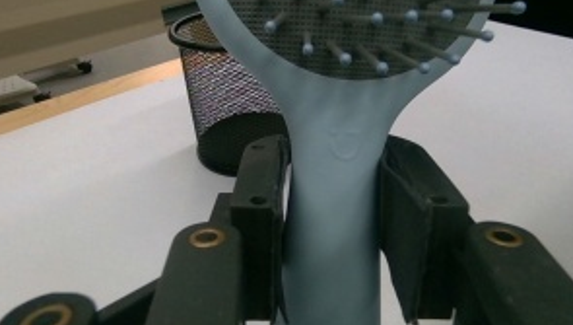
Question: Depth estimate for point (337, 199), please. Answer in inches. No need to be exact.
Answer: 4 inches

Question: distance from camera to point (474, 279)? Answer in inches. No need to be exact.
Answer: 3 inches

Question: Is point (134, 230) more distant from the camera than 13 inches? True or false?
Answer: False

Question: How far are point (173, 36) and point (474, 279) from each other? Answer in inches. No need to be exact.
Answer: 10 inches

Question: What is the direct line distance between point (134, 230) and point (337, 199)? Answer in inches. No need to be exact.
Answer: 8 inches

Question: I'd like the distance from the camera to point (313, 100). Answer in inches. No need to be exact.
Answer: 3 inches

